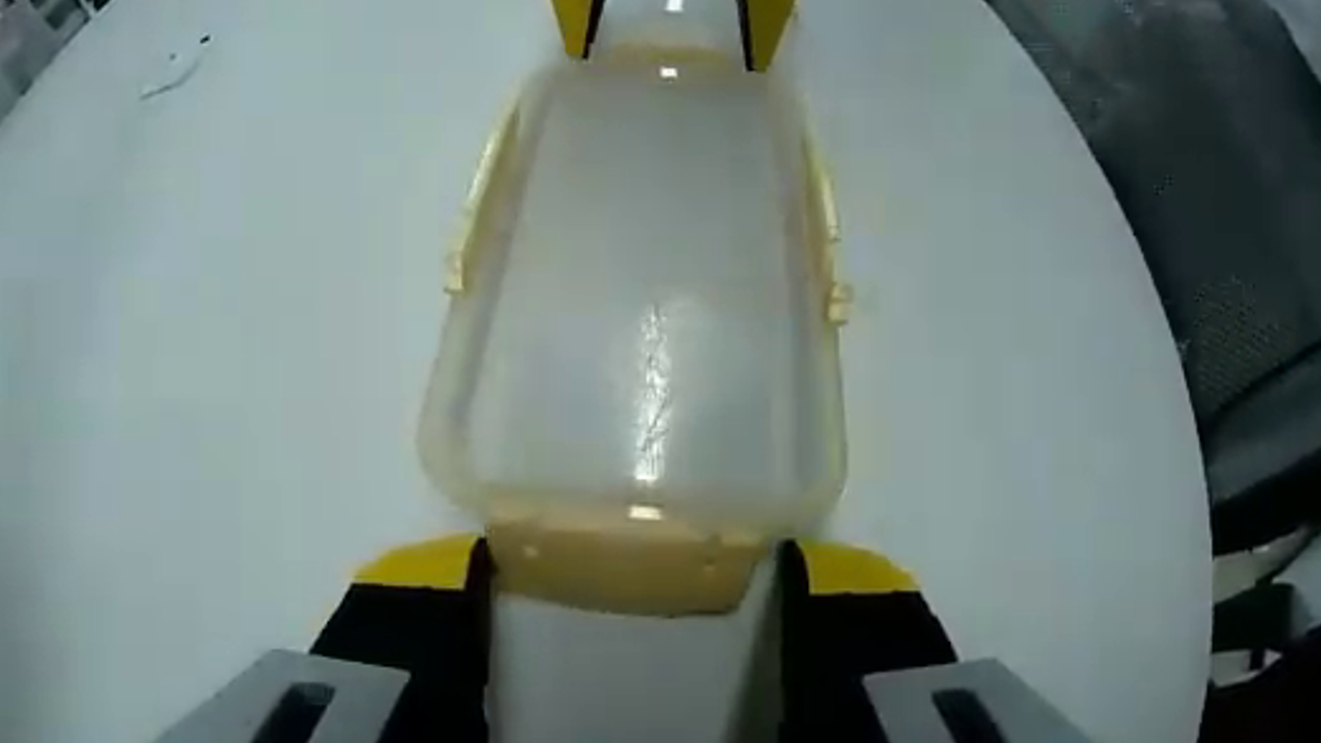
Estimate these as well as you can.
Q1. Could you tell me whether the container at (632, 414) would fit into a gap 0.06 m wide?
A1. Nope.

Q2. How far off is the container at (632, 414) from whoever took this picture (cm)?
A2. 14.0 cm.

